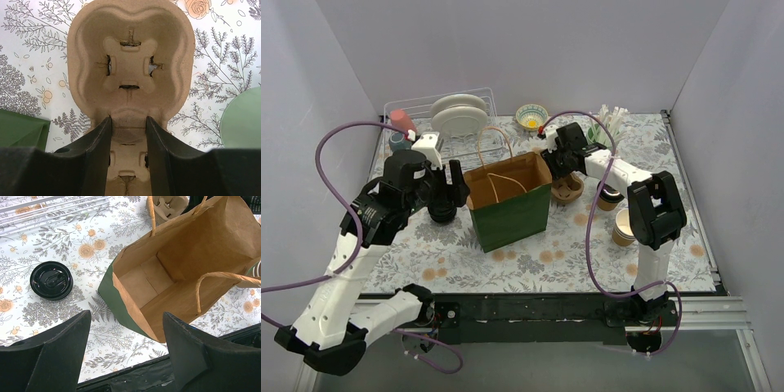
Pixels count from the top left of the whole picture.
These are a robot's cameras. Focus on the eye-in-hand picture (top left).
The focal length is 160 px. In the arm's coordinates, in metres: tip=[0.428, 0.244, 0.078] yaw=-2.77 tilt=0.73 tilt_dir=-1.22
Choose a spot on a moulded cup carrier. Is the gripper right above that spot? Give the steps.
Moulded cup carrier: at (130, 49)
Spot straight below the gripper: (129, 120)
Error right in the picture: about 0.002 m
Error up in the picture: about 0.068 m
Picture right, in the arm's axes = (cos(yaw), sin(yaw)) = (cos(-2.77), sin(-2.77)) = (-0.932, -0.363)
Picture up, in the arm's axes = (-sin(yaw), cos(yaw)) = (0.363, -0.932)
Move = error right * picture right + error up * picture up = 0.002 * (-0.932, -0.363) + 0.068 * (0.363, -0.932) = (0.023, -0.064) m
Target = tip + move = (0.428, 0.244) + (0.023, -0.064) = (0.451, 0.180) m
Length of the move = sqrt(0.023^2 + (-0.064)^2) = 0.068 m
Lined up (within 0.02 m)? 0.068 >= 0.02, so no
